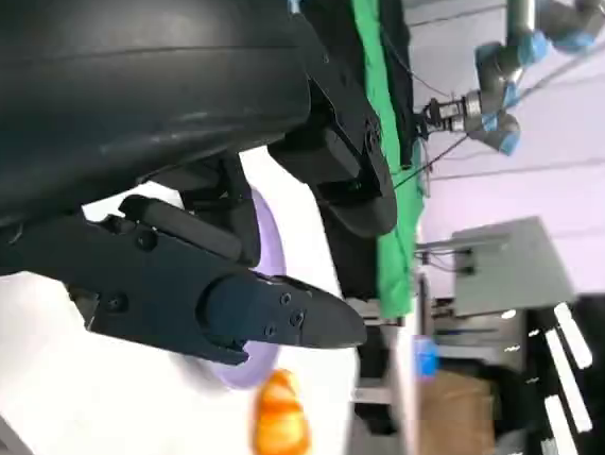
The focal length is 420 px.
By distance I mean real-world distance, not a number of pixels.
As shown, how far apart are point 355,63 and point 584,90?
1.534m

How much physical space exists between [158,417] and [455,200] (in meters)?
2.073

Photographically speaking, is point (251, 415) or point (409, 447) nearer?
point (251, 415)

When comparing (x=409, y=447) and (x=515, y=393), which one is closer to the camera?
(x=409, y=447)

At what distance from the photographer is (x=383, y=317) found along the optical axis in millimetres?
1017

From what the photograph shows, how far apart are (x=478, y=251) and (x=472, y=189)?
2.264 feet

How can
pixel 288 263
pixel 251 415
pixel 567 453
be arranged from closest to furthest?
1. pixel 251 415
2. pixel 288 263
3. pixel 567 453

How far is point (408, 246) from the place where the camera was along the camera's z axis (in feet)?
3.801

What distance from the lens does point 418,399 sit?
1.409 metres

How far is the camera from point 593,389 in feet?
13.506

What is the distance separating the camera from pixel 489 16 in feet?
6.044

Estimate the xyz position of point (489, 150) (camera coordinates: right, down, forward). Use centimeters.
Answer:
(91.7, -37.9, 201.5)

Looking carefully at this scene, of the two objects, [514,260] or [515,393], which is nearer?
[514,260]

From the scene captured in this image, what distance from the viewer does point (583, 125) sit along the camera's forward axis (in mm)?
1836

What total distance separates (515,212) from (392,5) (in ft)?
4.699

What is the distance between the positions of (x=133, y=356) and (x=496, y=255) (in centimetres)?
140.5

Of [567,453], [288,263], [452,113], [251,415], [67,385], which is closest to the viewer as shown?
[67,385]

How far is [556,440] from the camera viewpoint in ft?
13.923

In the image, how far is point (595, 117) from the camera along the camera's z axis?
5.928ft

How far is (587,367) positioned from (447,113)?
13.886 ft

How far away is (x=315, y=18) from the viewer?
0.776 metres

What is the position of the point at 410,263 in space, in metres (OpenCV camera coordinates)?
(0.286, 0.095, 1.103)

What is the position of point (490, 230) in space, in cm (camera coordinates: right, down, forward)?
(72.1, 1.0, 157.2)
